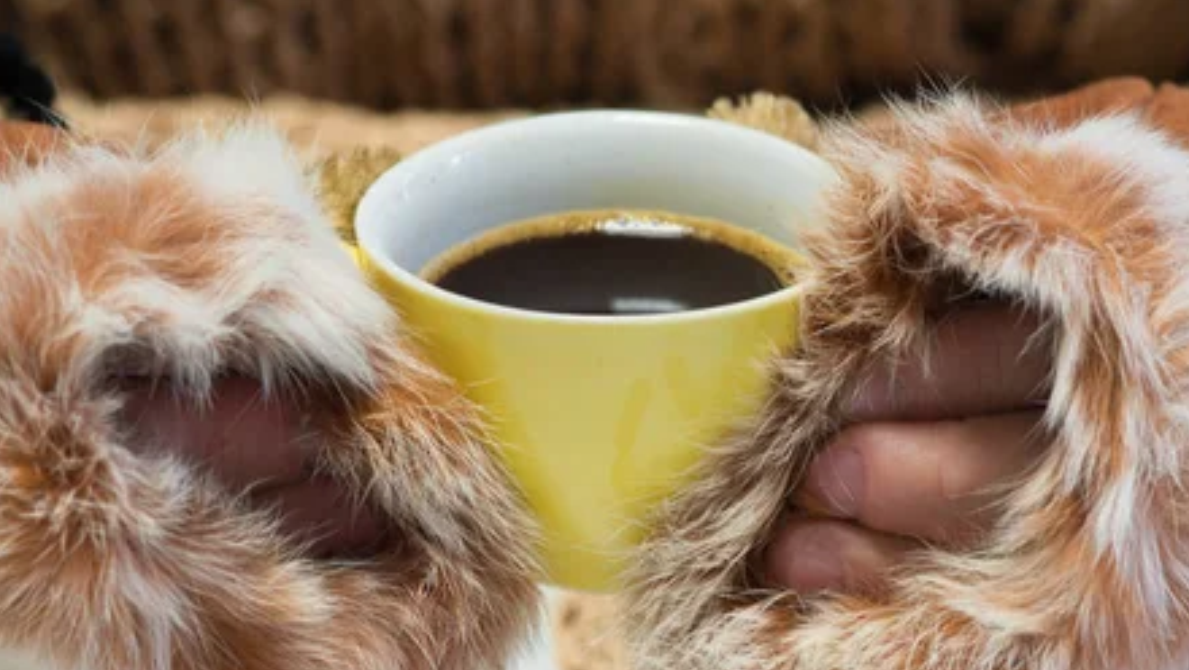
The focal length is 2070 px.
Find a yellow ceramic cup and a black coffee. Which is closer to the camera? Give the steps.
Yellow ceramic cup: pixel (590, 371), depth ≈ 33.6 cm
Black coffee: pixel (614, 266), depth ≈ 39.7 cm
Compare the depths: 33.6 < 39.7
Answer: yellow ceramic cup
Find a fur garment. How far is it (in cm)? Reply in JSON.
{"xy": [1074, 533], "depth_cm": 32.4}
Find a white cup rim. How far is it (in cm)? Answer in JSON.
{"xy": [539, 131], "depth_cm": 39.8}
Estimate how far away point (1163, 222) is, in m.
0.331
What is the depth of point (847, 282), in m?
0.343
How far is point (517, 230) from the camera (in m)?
0.402
